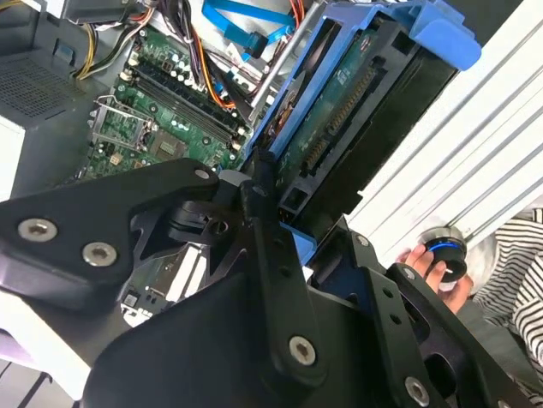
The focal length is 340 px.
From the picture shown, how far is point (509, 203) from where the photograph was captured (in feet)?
1.508

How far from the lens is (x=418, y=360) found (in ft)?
0.246

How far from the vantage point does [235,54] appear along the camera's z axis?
33.4 centimetres

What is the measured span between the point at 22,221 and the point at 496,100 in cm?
47.0

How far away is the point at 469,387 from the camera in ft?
0.272

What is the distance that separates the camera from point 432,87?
100 millimetres

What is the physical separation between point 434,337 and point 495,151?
16.35 inches

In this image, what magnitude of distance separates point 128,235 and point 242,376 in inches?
1.49

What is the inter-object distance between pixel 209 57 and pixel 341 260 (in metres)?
0.284

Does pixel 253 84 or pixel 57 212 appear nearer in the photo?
pixel 57 212

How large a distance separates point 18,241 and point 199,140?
0.386 metres

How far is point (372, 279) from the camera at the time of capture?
9.7 cm

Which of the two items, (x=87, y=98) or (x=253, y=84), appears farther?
(x=87, y=98)

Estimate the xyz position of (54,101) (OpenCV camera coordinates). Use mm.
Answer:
(-221, -104, 340)

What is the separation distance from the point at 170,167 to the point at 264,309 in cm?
5.7

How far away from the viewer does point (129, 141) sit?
0.441 metres

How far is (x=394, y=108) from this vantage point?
10.5cm

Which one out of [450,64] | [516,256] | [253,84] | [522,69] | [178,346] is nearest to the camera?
[178,346]

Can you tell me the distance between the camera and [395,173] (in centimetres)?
45.4

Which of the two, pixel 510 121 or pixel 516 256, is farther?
pixel 516 256

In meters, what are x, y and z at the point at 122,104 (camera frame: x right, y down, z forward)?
(-0.180, -0.121, 0.408)

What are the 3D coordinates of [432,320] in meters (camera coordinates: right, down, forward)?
(0.048, 0.035, 0.101)

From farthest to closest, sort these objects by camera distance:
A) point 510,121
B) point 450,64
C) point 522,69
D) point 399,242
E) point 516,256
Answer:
point 516,256
point 399,242
point 510,121
point 522,69
point 450,64
